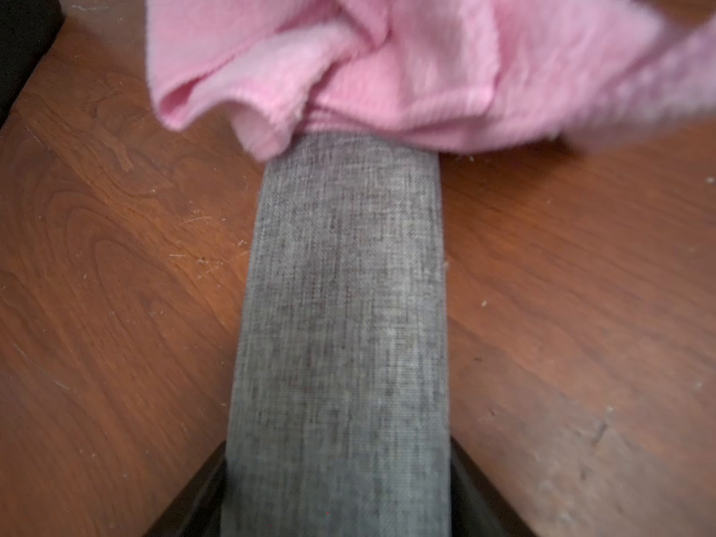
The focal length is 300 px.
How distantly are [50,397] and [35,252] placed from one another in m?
0.093

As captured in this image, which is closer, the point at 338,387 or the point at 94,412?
the point at 338,387

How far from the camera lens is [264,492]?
7.4cm

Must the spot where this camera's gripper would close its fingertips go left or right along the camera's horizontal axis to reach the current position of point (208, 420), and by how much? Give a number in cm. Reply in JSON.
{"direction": "left", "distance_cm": 5.8}

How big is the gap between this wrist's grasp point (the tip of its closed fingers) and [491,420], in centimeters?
4.9

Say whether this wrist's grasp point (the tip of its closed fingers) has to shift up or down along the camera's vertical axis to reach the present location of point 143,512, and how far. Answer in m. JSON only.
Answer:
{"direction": "down", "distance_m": 0.046}

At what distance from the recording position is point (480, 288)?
0.109 meters

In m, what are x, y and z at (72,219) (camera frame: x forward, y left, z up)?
(0.180, 0.182, 0.029)

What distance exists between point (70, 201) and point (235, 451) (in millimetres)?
206

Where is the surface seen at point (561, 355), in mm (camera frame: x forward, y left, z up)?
(98, -64, -26)

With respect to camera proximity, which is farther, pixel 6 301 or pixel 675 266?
pixel 6 301

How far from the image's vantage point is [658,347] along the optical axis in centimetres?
9.3

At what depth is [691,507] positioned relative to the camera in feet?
0.273

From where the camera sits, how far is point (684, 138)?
0.104 meters

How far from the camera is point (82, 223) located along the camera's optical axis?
176mm

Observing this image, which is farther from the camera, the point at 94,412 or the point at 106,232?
the point at 106,232

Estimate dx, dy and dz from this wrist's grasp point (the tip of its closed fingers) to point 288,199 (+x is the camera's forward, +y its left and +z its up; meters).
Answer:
(0.003, 0.017, 0.072)

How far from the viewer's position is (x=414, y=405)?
3.05 inches

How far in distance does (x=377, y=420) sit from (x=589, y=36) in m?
0.095

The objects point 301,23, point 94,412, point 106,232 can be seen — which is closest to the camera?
point 301,23

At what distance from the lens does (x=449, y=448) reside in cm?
8.7

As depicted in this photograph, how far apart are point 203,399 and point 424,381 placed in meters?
0.099

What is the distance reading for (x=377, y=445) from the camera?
0.073 m

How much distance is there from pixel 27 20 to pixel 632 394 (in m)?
0.421

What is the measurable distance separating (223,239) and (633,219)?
16.0 cm

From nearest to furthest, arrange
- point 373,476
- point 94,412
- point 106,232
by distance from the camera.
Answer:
point 373,476
point 94,412
point 106,232

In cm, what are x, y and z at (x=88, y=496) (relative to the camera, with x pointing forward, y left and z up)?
(13.0, 12.4, -9.8)
